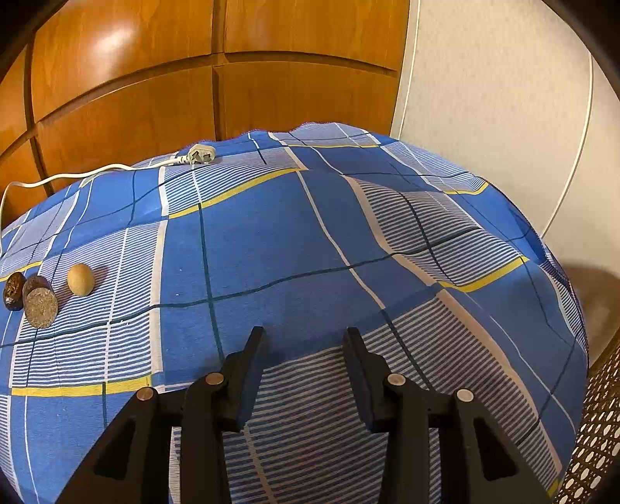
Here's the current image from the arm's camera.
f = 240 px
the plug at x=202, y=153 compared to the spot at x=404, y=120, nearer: The plug at x=202, y=153
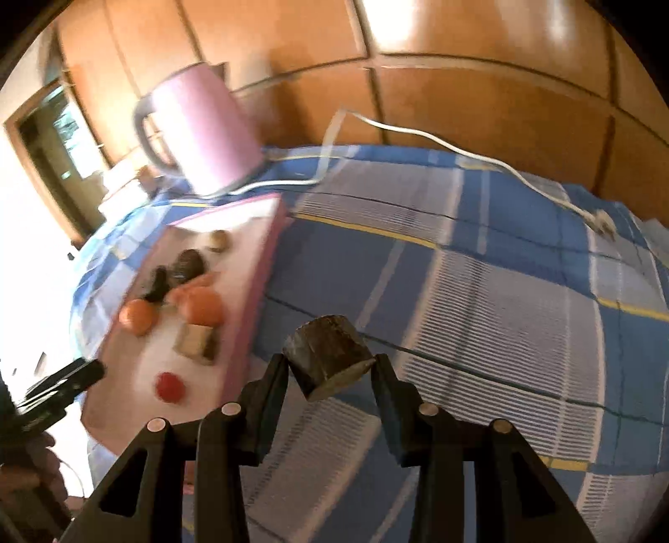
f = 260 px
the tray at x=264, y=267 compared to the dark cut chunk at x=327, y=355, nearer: The dark cut chunk
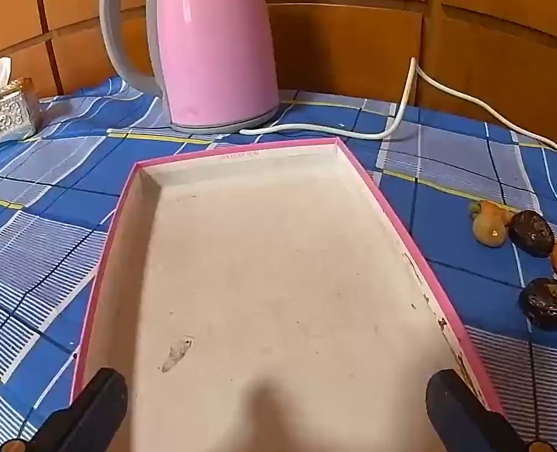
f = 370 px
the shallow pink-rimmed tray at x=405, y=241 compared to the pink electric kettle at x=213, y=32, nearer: The shallow pink-rimmed tray
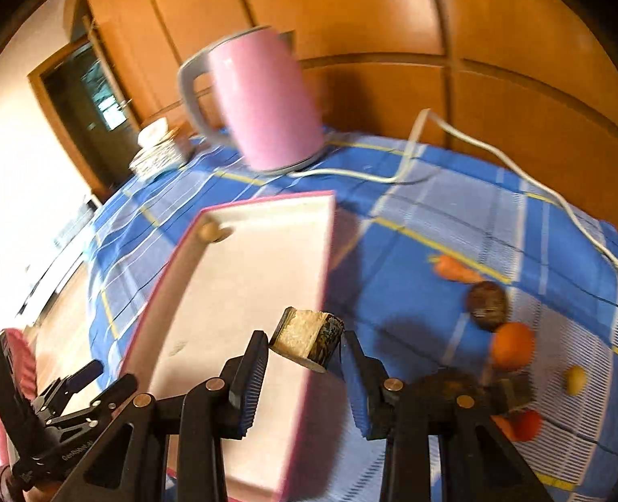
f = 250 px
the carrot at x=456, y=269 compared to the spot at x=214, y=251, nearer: The carrot at x=456, y=269
